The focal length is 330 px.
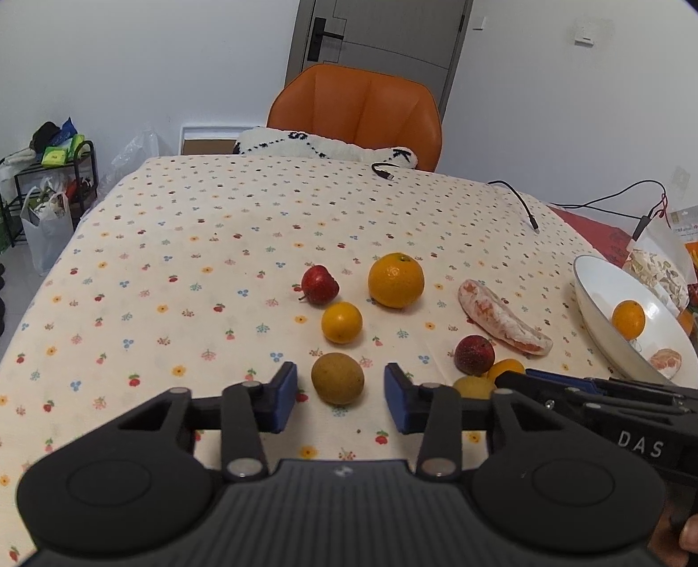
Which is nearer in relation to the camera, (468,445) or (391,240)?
(468,445)

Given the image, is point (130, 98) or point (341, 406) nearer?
point (341, 406)

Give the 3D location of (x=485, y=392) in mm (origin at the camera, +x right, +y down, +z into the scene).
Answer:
(71, 56, 155)

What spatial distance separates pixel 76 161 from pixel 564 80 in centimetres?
210.7

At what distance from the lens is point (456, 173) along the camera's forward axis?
1.610 meters

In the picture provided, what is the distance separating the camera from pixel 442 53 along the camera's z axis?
143.3cm

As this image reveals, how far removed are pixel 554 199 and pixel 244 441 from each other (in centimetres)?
129.5

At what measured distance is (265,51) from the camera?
1.259 metres

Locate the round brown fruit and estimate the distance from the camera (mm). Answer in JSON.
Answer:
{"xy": [337, 378], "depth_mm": 152}

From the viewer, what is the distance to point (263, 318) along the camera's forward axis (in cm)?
20.1

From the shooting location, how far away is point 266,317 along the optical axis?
201 millimetres

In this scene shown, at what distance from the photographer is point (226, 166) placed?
0.397 meters

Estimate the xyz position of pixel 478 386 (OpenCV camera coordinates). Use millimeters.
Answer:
(68, 54, 159)

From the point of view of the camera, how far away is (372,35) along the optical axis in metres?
1.309

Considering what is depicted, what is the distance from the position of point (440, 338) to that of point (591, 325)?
0.517 feet

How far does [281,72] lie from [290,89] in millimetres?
747

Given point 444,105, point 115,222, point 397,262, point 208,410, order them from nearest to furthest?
point 208,410
point 397,262
point 115,222
point 444,105

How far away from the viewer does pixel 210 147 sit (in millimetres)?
1387
